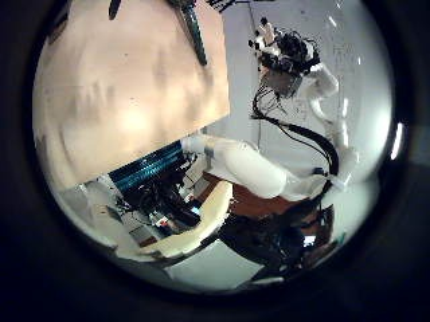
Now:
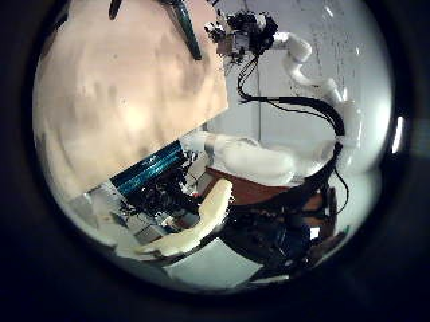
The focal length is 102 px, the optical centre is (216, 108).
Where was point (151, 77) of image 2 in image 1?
[156, 78]
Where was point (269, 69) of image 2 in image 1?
hidden
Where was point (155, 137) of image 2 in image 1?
[156, 137]
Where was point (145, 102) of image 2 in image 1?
[150, 102]
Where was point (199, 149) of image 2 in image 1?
[199, 151]
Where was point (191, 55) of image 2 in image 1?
[197, 60]
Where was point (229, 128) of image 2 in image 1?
[229, 133]
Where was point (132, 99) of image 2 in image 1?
[137, 99]
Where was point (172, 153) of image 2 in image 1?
[172, 153]
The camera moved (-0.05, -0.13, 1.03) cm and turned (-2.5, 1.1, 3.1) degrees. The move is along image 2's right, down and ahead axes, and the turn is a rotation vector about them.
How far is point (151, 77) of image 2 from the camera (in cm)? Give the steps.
In image 1: (156, 78)
Lens distortion: too large to triangulate
Depth ~ 27.6 cm
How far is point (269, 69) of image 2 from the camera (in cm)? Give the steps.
In image 1: hidden, so can't triangulate
Depth ~ 86.7 cm
